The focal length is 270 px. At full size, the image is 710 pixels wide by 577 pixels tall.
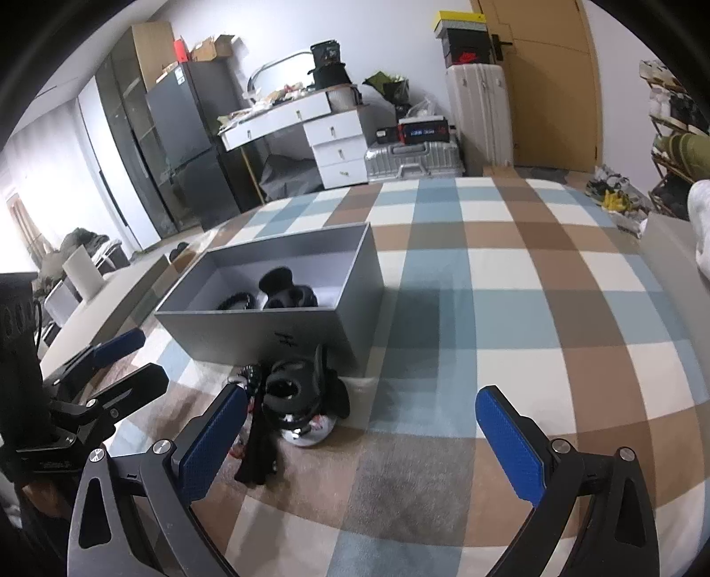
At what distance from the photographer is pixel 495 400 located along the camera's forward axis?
9.2cm

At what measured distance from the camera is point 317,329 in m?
0.150

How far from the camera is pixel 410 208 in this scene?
1.149ft

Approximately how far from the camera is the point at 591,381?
12.7 cm

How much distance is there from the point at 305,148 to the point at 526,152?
164.9 centimetres

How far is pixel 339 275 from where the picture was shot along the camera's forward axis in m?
0.240

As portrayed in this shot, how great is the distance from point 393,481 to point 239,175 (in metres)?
2.120

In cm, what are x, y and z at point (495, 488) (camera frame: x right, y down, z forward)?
(6.7, 9.3, 10.5)

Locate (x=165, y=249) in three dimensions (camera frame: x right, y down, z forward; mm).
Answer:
(-1898, -562, 2077)

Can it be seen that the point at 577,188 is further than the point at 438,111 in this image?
No

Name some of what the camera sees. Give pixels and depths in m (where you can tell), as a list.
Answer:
- checked cloth (487, 289): 0.210 m
- bracelet (235, 301)
- clip (283, 289): 0.219 m

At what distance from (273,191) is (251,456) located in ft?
6.049

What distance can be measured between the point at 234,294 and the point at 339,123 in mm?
1417

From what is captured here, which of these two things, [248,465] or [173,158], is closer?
[248,465]

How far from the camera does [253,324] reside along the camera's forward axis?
0.160m

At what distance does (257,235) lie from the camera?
41.2 centimetres

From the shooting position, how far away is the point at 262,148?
1.837 metres
